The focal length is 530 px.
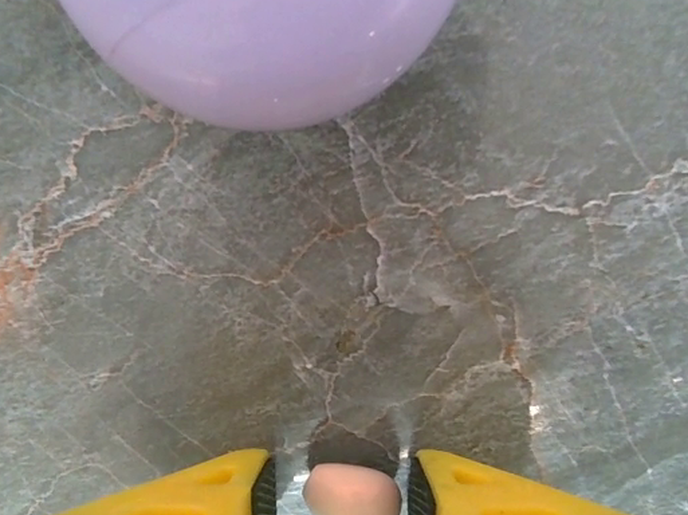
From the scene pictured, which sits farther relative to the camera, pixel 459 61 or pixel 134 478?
pixel 134 478

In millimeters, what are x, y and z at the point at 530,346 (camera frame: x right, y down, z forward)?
(30, 14, 84)

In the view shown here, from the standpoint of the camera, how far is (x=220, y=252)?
82mm

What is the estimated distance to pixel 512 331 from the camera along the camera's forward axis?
0.273 ft

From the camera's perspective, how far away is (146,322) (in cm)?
8.6

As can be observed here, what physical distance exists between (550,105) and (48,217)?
77mm

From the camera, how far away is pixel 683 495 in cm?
9.0

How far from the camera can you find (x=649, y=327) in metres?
0.08

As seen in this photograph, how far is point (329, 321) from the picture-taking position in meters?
0.08

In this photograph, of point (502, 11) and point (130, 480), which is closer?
point (502, 11)

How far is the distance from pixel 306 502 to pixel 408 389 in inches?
1.02

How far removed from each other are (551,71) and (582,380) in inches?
1.90

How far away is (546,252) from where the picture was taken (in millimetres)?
80

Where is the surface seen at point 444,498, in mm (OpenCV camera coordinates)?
(14, 33, 71)

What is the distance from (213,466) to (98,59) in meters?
0.06

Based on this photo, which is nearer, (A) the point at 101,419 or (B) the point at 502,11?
(B) the point at 502,11

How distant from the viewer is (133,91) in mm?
77

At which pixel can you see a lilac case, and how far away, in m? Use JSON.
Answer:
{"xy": [256, 24], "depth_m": 0.055}

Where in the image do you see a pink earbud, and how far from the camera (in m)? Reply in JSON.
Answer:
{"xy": [354, 506], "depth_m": 0.081}
